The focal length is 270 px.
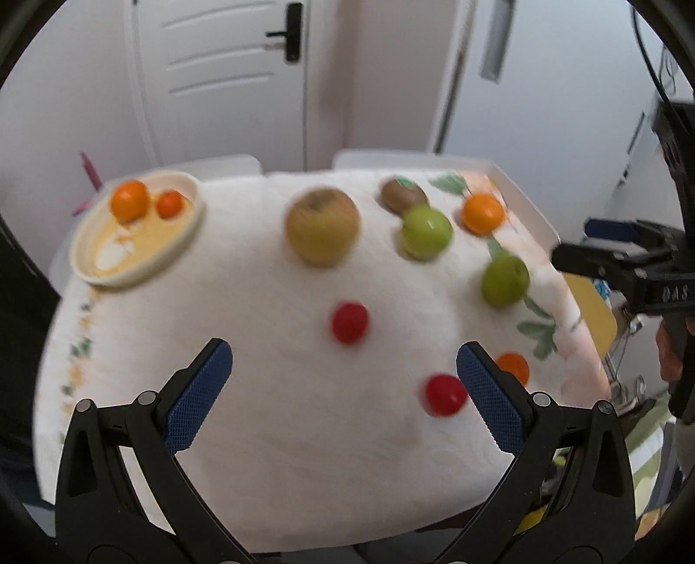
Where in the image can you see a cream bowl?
(85, 260)

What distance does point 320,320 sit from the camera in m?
0.23

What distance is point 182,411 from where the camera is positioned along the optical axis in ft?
0.20

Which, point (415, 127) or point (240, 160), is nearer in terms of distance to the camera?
point (240, 160)

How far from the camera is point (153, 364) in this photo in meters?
0.18

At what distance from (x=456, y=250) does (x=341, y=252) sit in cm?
14.5

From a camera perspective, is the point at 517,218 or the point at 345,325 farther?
the point at 517,218

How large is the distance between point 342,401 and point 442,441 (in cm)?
8.6

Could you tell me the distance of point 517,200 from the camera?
0.33 m

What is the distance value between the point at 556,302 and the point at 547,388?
0.12 meters

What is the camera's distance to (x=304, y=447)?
0.512 feet

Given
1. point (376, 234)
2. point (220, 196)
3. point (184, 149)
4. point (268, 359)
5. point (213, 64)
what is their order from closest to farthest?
point (268, 359), point (376, 234), point (220, 196), point (213, 64), point (184, 149)

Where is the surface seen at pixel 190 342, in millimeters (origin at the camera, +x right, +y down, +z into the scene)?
(-135, 65, 197)

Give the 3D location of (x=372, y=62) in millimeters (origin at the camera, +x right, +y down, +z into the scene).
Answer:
(80, -634, 647)

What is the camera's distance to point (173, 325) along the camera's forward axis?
0.669 ft

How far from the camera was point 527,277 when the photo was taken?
8.35 inches

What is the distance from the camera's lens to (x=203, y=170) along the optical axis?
320 mm

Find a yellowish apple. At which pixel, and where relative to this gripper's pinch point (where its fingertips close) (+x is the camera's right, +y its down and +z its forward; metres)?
(322, 226), offset (-0.019, -0.069, 0.091)

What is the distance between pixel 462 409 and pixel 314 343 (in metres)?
0.14
